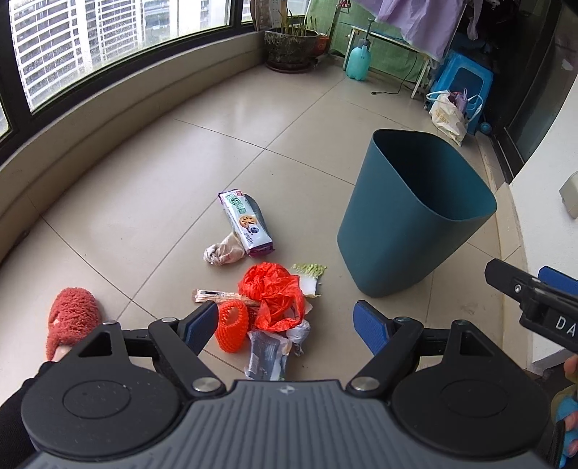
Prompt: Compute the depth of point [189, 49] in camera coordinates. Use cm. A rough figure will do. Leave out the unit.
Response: 86

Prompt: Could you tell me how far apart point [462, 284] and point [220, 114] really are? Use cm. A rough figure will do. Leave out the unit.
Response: 100

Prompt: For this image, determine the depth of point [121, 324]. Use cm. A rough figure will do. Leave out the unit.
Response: 45

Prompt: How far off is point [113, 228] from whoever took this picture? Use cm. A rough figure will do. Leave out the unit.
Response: 58

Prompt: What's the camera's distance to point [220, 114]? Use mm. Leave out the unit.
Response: 937

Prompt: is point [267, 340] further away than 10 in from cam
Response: Yes

